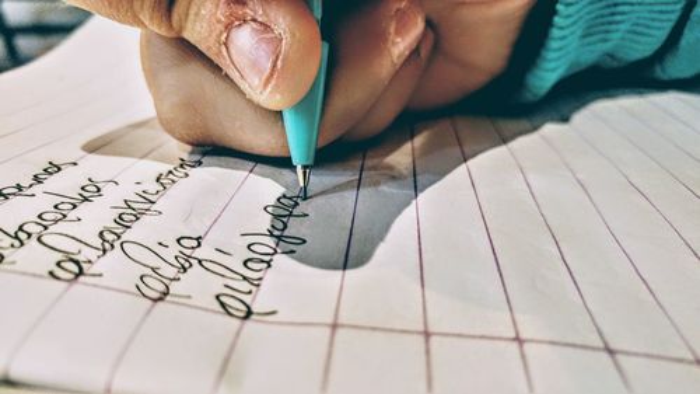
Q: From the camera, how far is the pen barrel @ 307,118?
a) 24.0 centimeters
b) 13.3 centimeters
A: b
